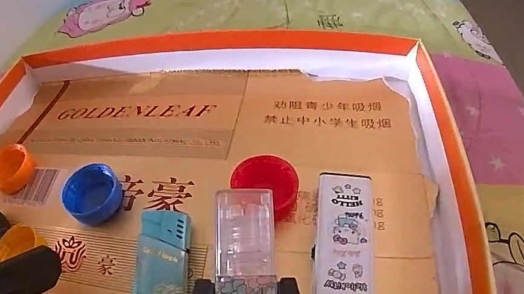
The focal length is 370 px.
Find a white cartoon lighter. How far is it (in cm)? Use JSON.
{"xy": [342, 249], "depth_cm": 14.4}
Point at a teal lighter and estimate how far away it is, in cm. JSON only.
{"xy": [161, 273], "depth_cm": 14.5}
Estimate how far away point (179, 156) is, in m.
0.197
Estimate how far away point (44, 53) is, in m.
0.246
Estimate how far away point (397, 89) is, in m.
0.215
